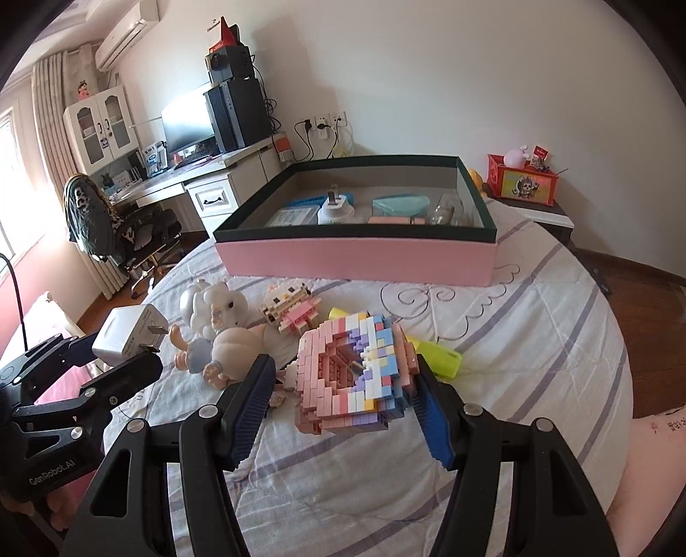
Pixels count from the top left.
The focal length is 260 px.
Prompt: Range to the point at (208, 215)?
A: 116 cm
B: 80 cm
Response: A

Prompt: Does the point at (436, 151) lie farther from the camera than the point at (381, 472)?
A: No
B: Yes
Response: B

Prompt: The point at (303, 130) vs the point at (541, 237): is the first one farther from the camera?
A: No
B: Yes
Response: B

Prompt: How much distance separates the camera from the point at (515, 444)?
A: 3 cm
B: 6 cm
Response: B

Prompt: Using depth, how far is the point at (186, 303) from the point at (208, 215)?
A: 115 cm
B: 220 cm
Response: A

